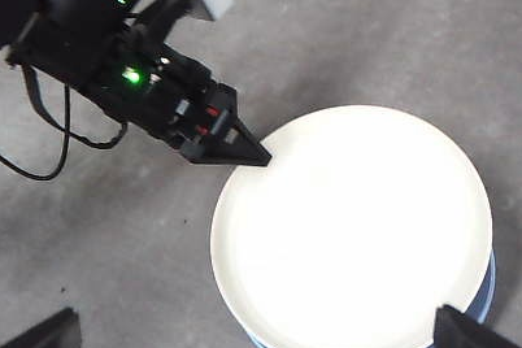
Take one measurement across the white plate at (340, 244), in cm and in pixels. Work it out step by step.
Real span: about 20.0 cm
Opposite edges: (254, 335), (449, 139)
Apparent span = sqrt((449 - 254)^2 + (335 - 139)^2) = 276 px
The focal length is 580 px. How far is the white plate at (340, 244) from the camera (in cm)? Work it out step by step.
Depth = focal length * real span / apparent span = 580 * 20.0 / 276 = 42.0 cm
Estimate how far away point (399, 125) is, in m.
0.45
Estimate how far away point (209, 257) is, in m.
0.50
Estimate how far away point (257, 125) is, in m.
0.58
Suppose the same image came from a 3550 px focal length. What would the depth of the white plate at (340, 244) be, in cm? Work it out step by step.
Depth = focal length * real span / apparent span = 3550 * 20.0 / 276 = 257.2 cm
